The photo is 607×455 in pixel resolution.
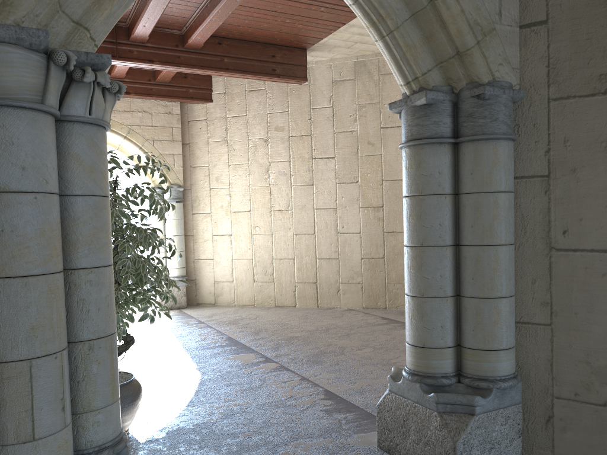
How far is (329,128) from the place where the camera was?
23.1 feet

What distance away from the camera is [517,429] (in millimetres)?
2383

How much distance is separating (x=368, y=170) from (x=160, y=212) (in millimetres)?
4419

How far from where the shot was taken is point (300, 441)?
9.30 feet

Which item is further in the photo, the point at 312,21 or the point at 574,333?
the point at 312,21

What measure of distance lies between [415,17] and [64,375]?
1940mm

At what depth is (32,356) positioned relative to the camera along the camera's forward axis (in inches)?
57.7

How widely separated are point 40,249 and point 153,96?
6165 millimetres

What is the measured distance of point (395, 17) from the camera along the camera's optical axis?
2214 mm

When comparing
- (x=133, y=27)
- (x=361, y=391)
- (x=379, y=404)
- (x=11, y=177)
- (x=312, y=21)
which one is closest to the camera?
(x=11, y=177)

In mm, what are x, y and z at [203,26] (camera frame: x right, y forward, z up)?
(-991, 5207, 2238)

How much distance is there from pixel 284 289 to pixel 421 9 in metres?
5.44

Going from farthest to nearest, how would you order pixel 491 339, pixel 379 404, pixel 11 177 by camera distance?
pixel 379 404 → pixel 491 339 → pixel 11 177

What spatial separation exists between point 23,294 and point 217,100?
648 cm

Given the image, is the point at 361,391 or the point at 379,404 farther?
the point at 361,391

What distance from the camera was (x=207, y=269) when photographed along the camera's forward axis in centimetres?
771

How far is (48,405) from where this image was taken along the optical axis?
150 centimetres

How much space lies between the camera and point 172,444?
9.34 ft

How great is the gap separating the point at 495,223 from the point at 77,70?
1.73 m

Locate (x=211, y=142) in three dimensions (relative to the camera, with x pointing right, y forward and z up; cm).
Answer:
(-133, 756, 158)

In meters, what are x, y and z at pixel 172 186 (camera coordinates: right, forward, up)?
(-1.85, 7.40, 0.92)

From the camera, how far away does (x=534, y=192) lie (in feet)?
7.90

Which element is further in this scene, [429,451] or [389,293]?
[389,293]
